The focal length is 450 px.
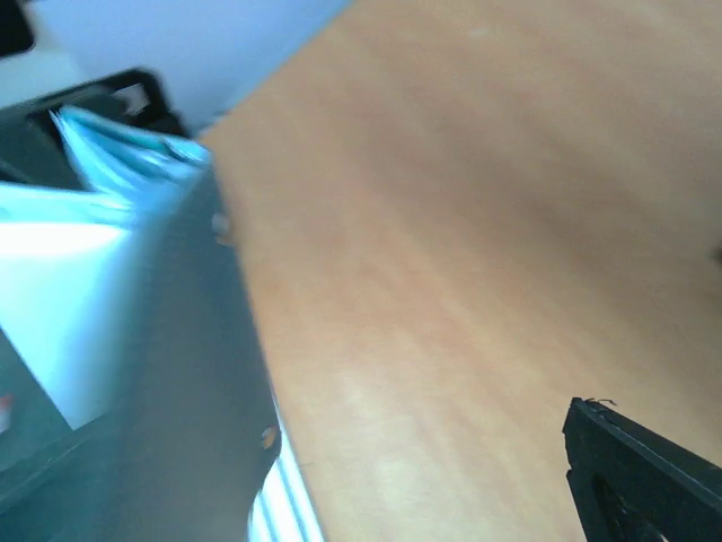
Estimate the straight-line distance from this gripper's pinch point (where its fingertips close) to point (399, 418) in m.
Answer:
0.295

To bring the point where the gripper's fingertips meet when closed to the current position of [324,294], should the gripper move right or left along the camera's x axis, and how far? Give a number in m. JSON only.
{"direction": "left", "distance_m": 0.034}

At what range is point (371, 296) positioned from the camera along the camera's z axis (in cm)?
42.5

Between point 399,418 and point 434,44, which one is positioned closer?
point 399,418

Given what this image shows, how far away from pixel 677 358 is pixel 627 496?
11.25 inches

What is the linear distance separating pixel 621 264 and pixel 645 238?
0.027 m

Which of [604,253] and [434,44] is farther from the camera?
[434,44]

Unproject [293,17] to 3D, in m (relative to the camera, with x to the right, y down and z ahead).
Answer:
(-0.097, -0.378, 0.665)

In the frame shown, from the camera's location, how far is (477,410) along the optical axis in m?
0.349

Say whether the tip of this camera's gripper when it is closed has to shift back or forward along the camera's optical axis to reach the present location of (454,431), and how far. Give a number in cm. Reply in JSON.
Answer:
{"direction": "forward", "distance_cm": 25.6}

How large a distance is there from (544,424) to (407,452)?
0.109 meters

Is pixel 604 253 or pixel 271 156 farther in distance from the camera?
pixel 271 156

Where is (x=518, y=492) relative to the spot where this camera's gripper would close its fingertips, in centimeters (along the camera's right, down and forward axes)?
(11.5, 12.9, 22.2)

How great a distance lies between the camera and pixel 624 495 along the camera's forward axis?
0.254ft

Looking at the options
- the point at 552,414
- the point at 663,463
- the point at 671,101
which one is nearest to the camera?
the point at 663,463

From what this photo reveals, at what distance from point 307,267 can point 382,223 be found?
0.306 ft

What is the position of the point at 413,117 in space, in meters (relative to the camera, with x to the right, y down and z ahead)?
(0.060, -0.161, 0.476)

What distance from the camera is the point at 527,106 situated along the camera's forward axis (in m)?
0.421

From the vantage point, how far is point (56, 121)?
6.44 inches

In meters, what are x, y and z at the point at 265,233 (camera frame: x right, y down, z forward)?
(-0.107, -0.040, 0.514)

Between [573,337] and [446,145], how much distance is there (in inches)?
8.69

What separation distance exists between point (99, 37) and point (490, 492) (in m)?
0.692

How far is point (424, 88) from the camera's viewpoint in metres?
0.483

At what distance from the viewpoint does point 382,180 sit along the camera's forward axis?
46.5cm

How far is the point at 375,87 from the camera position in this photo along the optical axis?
1.694 feet

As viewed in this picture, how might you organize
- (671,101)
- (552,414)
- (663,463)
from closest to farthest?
(663,463), (552,414), (671,101)

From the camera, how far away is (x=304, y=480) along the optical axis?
0.393 meters
